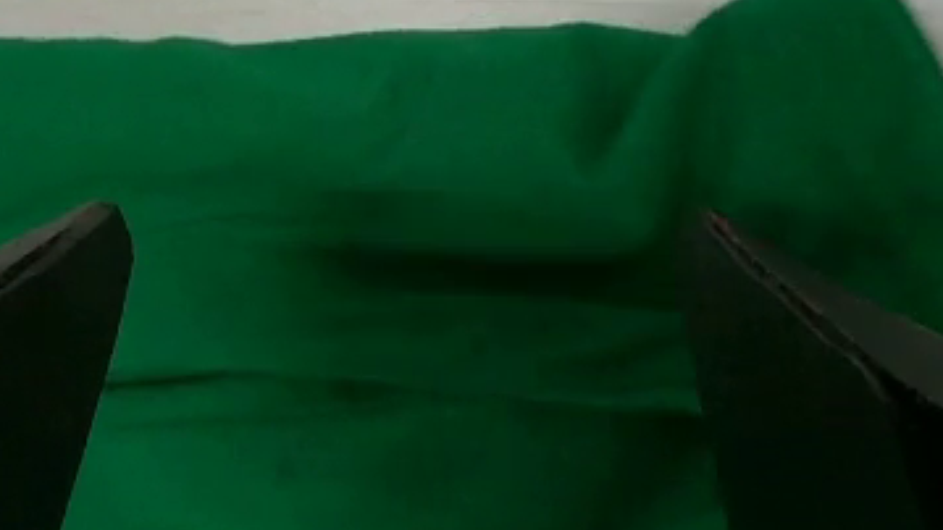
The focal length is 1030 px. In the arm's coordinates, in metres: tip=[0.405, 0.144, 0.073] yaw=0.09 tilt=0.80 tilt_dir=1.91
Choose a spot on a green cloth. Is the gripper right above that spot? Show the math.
Green cloth: at (395, 489)
Spot straight below the gripper: (476, 172)
Gap right in the image ≈ -0.017 m
Gap up in the image ≈ -0.070 m
Image right, in the arm's axes = (cos(yaw), sin(yaw)) = (cos(0.09), sin(0.09)) = (0.996, 0.090)
Image up, in the arm's axes = (-sin(yaw), cos(yaw)) = (-0.090, 0.996)
Move = gap right × image right + gap up × image up = -0.017 × (0.996, 0.090) + (-0.070) × (-0.090, 0.996) = (-0.011, -0.071) m
Target = tip + move = (0.405, 0.144) + (-0.011, -0.071) = (0.394, 0.073) m
Length of the move = √((-0.011)² + (-0.071)²) = 0.072 m
Lined up (within 0.02 m)? 0.072 ≥ 0.02, so no
